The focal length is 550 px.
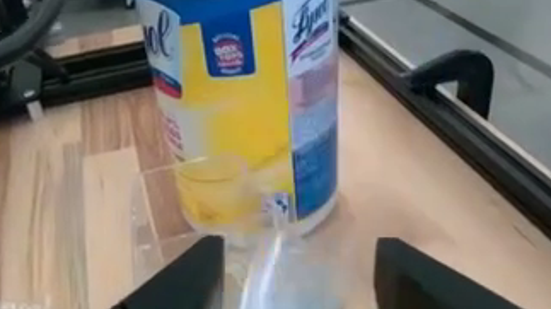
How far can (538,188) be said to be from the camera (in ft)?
1.143

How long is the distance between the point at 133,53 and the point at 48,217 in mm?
240

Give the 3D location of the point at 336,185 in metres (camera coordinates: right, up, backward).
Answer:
(0.039, -0.020, -0.361)

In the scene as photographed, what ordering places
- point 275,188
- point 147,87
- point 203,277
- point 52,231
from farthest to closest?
point 147,87
point 52,231
point 275,188
point 203,277

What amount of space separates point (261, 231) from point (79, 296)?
4.54 inches

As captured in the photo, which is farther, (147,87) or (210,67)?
(147,87)

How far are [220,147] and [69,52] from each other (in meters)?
0.420

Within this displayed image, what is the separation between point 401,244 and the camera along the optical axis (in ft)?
0.332

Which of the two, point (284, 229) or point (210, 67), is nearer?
point (210, 67)

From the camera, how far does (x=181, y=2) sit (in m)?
0.257

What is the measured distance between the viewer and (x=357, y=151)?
424mm

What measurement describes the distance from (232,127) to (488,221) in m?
0.176

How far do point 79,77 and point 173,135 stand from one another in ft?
0.871

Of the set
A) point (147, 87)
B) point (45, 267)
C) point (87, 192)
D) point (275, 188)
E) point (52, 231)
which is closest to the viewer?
point (275, 188)

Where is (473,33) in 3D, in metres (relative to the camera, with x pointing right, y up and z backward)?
(0.924, 0.567, -2.661)

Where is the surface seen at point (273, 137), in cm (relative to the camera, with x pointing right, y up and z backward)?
(-0.1, 0.9, -29.6)

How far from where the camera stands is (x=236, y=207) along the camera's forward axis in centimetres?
31.9

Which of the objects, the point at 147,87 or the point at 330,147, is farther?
the point at 147,87

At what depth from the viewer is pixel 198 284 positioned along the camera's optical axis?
0.082 metres

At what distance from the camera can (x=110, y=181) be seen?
41.7 centimetres

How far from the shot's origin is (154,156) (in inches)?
17.40

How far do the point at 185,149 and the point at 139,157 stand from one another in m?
0.144

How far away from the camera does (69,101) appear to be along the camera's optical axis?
527 mm
